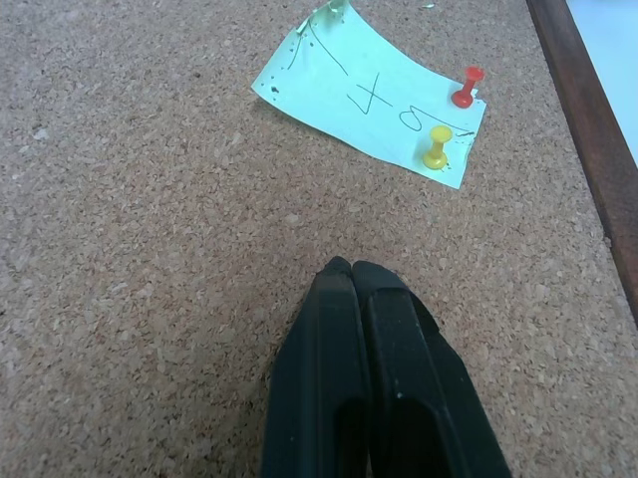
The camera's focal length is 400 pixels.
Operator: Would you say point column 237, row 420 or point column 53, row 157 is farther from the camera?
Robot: point column 53, row 157
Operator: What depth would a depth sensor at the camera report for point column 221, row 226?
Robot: 10.9 cm
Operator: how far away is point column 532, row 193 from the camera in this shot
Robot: 12.5 cm
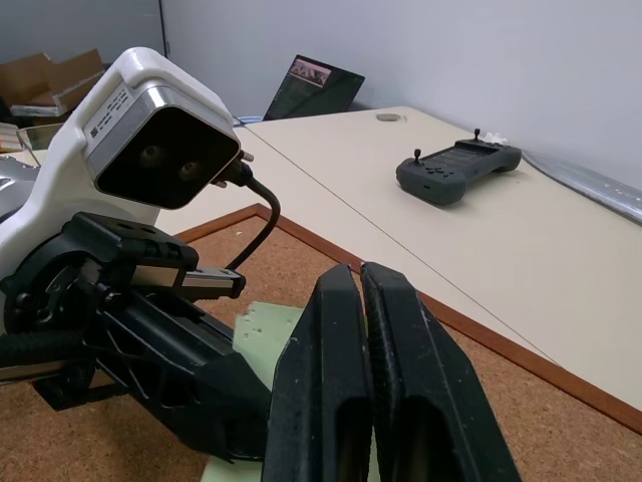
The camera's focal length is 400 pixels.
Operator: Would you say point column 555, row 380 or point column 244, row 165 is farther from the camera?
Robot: point column 555, row 380
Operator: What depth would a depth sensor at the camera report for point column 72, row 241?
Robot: 12.3 cm
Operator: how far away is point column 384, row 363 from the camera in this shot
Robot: 6.5 cm
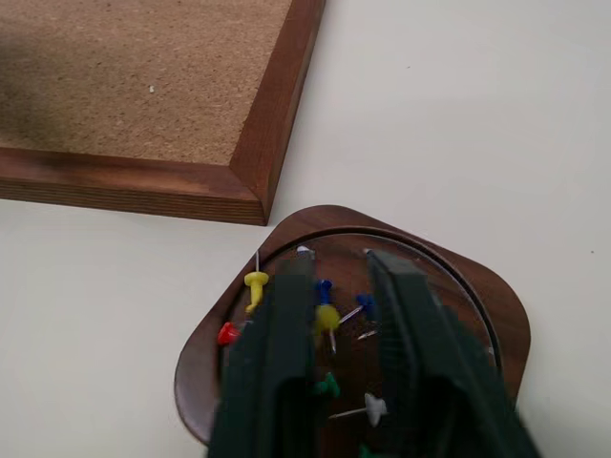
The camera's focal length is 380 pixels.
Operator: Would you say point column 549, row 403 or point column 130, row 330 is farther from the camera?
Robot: point column 130, row 330
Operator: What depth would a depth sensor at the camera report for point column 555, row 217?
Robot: 14.7 cm
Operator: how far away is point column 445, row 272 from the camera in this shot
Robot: 13.3 cm
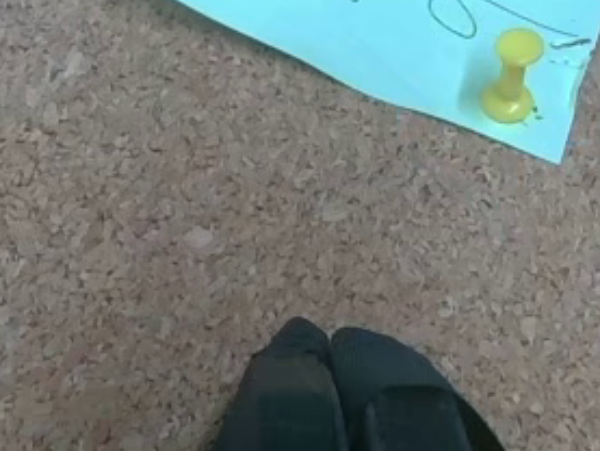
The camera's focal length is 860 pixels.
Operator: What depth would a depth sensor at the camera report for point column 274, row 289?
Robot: 10.9 cm
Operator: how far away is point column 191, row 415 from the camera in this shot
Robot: 9.8 cm
